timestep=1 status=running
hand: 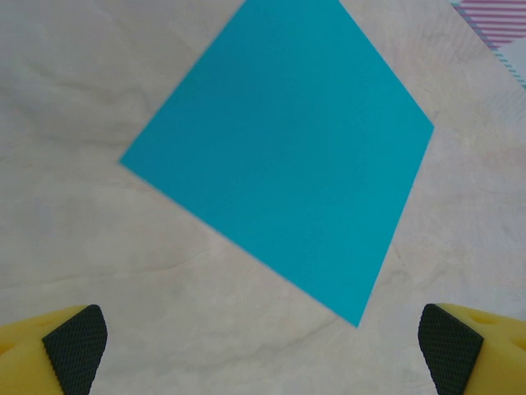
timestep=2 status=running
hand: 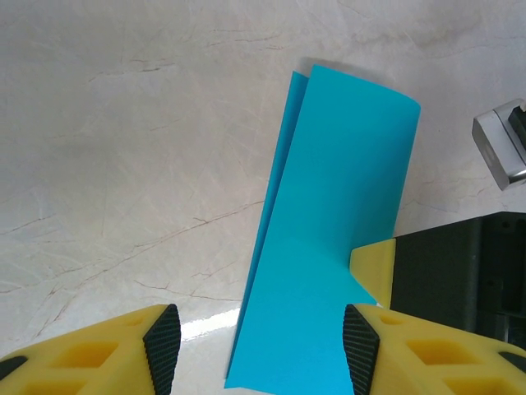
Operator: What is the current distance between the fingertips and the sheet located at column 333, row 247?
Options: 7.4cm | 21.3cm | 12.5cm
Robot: 12.5cm
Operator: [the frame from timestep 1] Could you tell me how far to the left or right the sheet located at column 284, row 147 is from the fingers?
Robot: Right by 1.5cm
